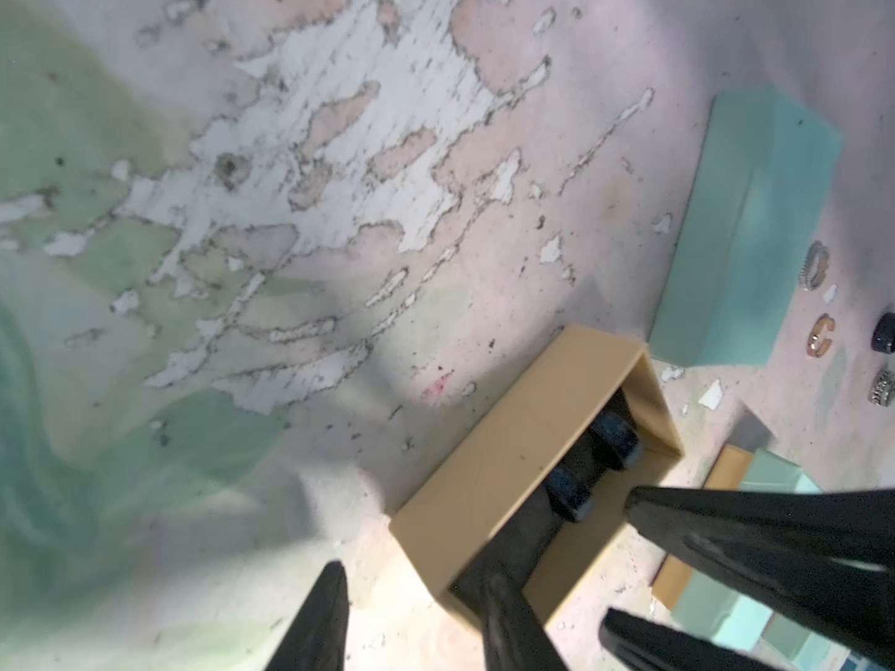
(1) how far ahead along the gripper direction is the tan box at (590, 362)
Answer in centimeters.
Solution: 3.0 cm
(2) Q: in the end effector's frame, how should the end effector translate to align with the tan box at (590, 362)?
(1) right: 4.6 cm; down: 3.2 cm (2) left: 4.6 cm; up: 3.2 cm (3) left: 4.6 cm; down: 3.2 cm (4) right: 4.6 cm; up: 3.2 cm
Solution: 4
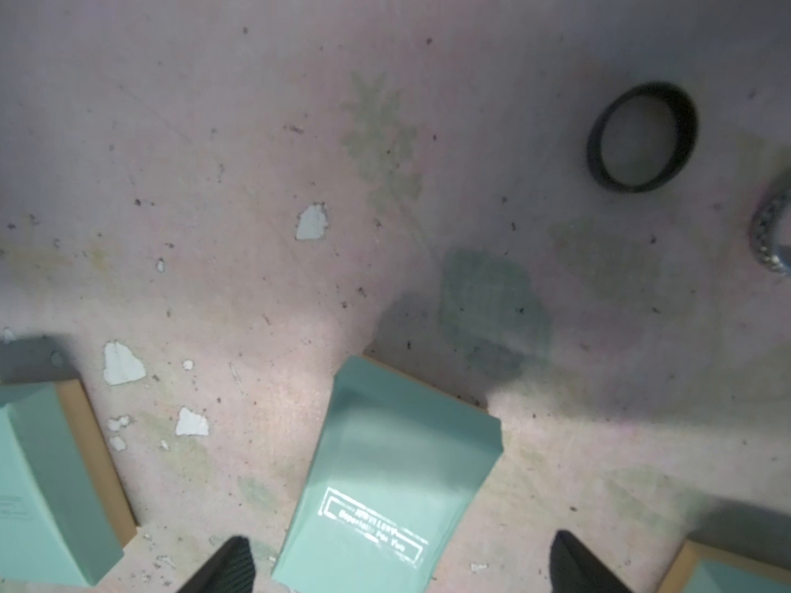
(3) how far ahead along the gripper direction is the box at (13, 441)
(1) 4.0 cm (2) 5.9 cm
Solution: 1
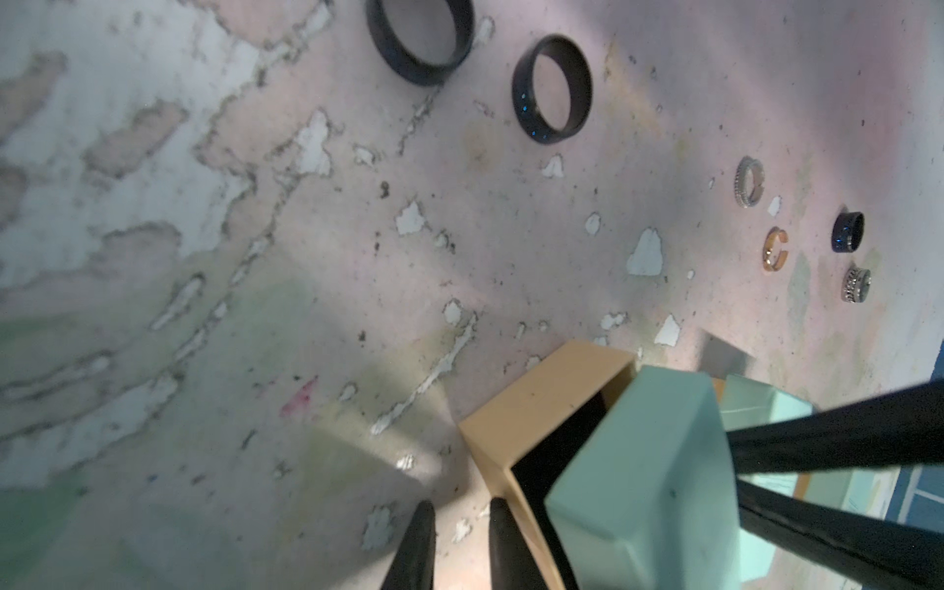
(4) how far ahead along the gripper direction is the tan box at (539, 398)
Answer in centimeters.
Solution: 1.1 cm
